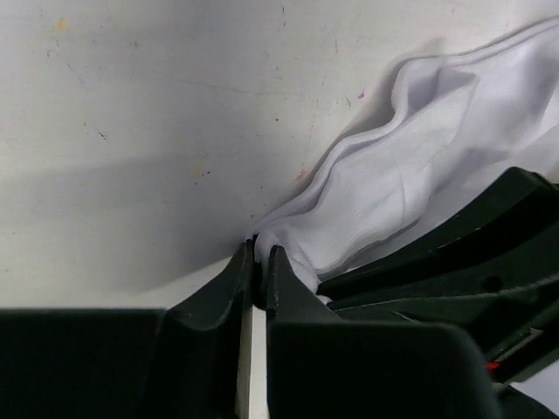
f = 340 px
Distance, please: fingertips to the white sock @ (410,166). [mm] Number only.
93

